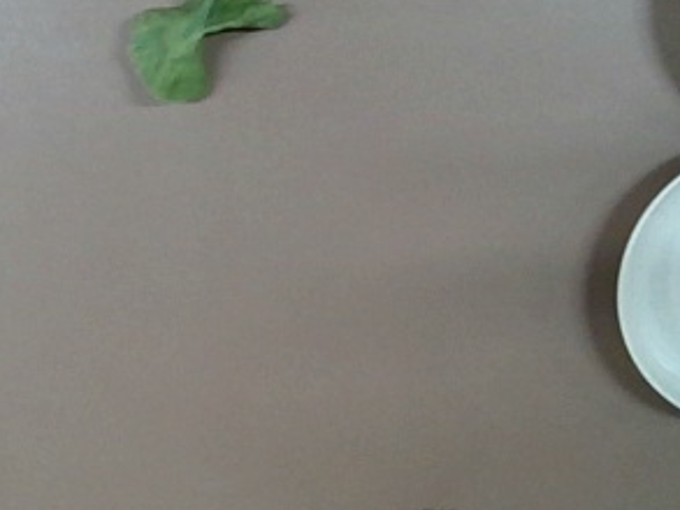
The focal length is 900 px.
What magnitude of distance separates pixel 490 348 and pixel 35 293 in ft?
1.050

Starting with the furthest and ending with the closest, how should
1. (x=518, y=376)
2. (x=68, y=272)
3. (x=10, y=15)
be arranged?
1. (x=518, y=376)
2. (x=68, y=272)
3. (x=10, y=15)

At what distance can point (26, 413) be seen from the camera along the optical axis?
625 mm

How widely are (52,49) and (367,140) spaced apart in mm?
219

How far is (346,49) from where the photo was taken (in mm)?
596

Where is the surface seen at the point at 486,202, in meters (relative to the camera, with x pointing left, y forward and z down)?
(-0.097, 0.628, -0.036)

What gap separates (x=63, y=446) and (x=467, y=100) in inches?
14.64

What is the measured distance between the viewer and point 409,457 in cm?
66.3

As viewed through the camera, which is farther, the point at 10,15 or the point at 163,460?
the point at 163,460

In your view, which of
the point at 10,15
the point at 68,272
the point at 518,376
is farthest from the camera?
the point at 518,376

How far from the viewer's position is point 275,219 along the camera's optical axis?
61.5cm

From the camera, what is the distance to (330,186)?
0.614m

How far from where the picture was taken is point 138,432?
2.091ft

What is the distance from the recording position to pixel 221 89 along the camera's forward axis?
1.940 feet

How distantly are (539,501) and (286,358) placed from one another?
213mm

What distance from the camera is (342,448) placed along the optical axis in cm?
65.6

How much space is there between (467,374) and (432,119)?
0.181 m

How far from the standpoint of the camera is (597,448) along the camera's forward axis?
676 millimetres

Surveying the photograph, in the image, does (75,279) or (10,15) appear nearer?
(10,15)

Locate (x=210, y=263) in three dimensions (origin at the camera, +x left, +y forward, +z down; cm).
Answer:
(9.0, 61.6, 0.5)

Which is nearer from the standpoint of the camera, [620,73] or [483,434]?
[620,73]

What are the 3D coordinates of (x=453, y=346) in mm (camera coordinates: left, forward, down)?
(-77, 648, 63)

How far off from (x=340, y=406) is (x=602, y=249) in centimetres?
21.0
